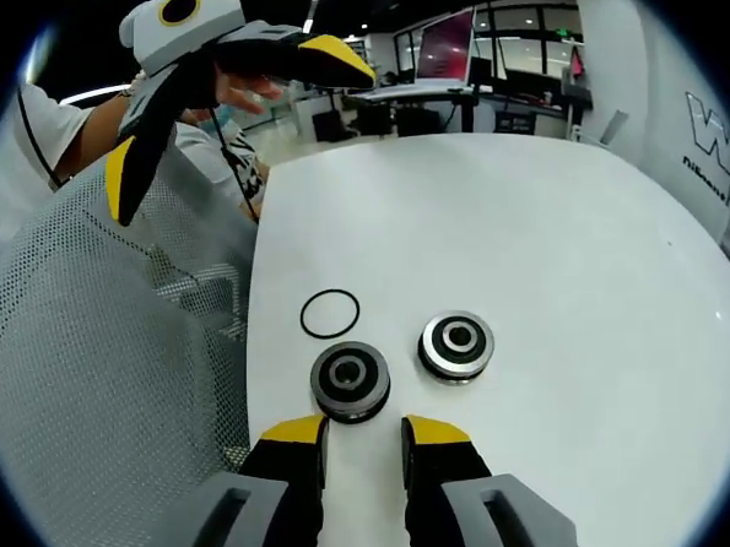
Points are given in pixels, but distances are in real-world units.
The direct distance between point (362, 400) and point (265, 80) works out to 20.8 cm.
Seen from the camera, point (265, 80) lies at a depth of 13.2 cm.
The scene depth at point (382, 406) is 12.4 cm.
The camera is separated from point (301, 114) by 293.3 cm.
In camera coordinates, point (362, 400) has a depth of 11.6 cm.
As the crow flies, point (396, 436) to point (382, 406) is 1.8 cm.
